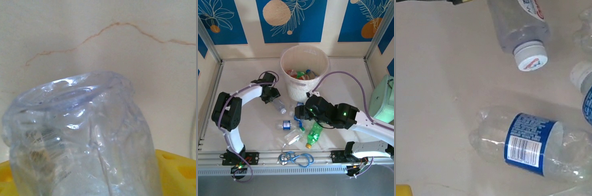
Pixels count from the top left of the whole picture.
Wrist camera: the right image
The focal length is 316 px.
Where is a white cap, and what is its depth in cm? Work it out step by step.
Location: (532, 56)
Endpoints: (515, 59), (545, 52)
Apparent span = √((545 − 515)² + (59 − 52)²) = 31 px
Actual span ≈ 3.2 cm
Distance = focal length × actual span / apparent span = 316 × 3.2 / 31 = 32.6 cm
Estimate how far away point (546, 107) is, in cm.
35.8
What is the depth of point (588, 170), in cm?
28.4
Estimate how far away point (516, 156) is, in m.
0.302
